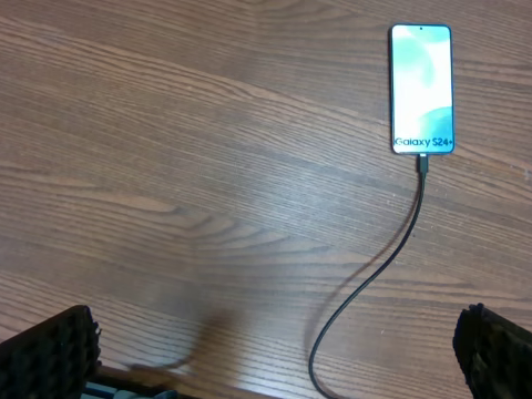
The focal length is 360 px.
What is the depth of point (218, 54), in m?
0.424
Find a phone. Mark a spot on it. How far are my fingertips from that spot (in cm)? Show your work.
Where the fingertips would meet: pixel (266, 327), depth ≈ 9.5 cm
Phone: pixel (420, 42), depth ≈ 42.8 cm
Forward = object depth - fingertip depth = 42.8 - 9.5 = 33.3 cm
Right of the fingertips ≈ 18.1 cm
Down from the fingertips ≈ -22.2 cm
Straight-line distance = √(forward² + right² + down²) = √(33.3² + 18.1² + (-22.2)²) = 43.9 cm
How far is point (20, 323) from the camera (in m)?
0.399
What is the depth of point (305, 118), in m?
0.426
